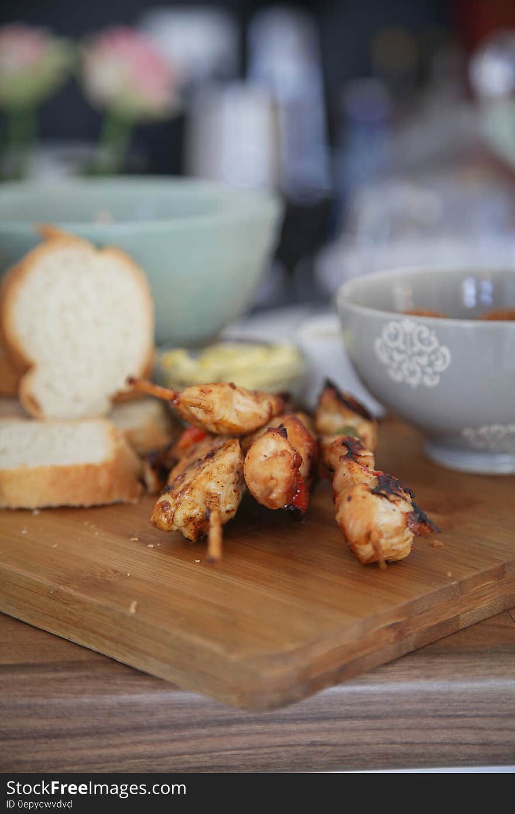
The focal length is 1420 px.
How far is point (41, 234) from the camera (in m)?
0.862
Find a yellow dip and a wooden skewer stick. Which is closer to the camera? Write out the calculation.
Yellow dip: at (235, 365), depth ≈ 85.0 cm
Wooden skewer stick: at (168, 394), depth ≈ 71.7 cm
Compare the depths: 71.7 < 85.0
Closer: wooden skewer stick
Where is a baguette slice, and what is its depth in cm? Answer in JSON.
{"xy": [145, 424], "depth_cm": 83.0}
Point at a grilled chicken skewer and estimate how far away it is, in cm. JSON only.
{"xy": [217, 406], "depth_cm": 71.8}
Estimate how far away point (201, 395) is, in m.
0.717
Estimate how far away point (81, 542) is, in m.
0.710
